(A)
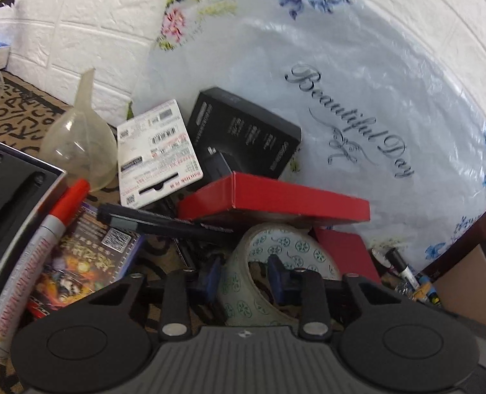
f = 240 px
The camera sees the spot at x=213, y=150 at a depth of twenty-two centimetres.
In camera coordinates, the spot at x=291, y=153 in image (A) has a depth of twenty-one centimetres.
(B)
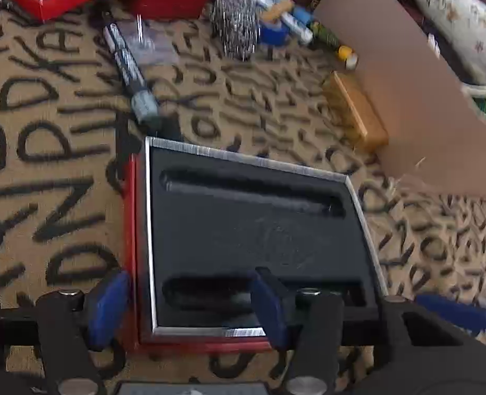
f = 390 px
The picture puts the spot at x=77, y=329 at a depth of eight centimetres.
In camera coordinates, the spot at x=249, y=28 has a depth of thirty-two centimetres.
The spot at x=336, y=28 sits forty-two centimetres from the camera.
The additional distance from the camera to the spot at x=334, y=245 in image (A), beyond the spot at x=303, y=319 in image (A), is fifteen centimetres.
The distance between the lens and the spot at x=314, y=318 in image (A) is six centimetres.
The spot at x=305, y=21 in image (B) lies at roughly forty-five centimetres from the camera.
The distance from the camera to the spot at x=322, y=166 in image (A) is twenty-five centimetres.
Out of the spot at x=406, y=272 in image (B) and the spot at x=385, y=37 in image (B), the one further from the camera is the spot at x=385, y=37 in image (B).
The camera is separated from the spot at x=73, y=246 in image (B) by seventeen centimetres.
